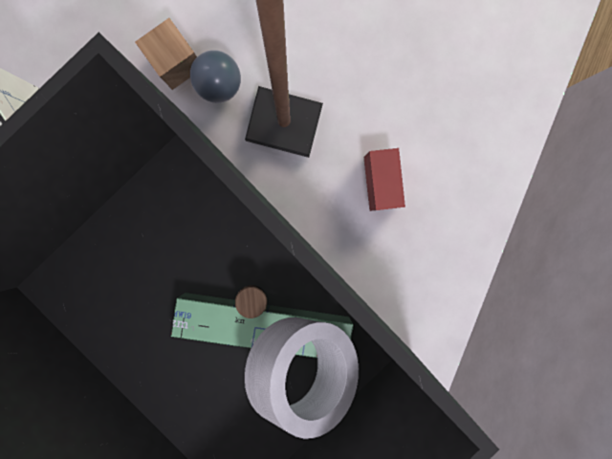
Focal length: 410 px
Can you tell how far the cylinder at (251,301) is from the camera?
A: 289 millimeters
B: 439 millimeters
B: 439 millimeters
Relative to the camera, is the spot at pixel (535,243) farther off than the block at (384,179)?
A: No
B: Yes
B: Yes
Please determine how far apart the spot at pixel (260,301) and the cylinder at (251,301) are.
10 millimeters
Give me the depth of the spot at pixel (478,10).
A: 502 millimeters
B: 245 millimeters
A: 502 millimeters
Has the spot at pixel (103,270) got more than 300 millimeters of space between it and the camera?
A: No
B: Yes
B: Yes
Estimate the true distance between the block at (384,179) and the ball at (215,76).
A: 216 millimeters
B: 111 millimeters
A: 216 millimeters
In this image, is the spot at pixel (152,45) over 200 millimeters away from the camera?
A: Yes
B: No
A: Yes
